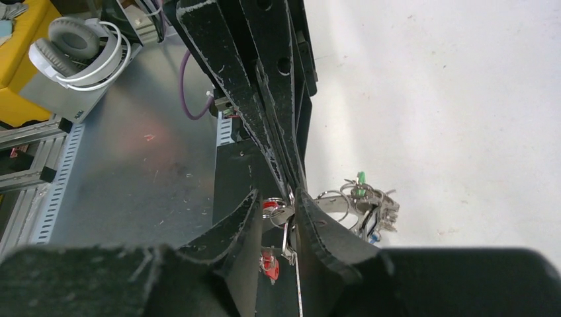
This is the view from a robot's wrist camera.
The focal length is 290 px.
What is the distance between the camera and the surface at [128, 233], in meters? 0.478 m
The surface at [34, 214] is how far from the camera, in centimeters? 55.7 cm
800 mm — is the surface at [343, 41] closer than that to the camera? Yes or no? yes
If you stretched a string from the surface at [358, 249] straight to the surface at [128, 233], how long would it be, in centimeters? 50.1 cm
